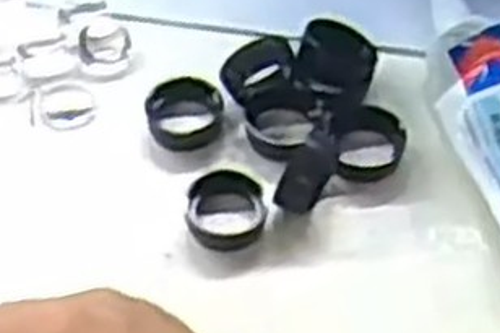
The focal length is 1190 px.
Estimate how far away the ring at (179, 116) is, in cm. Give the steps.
Edge pixels: (144, 113), (224, 113)
Actual span: about 3.0 cm
Apparent span = 224 - 144 = 80 px
Distance = focal length * actual span / apparent span = 1190 * 3.0 / 80 = 44.6 cm
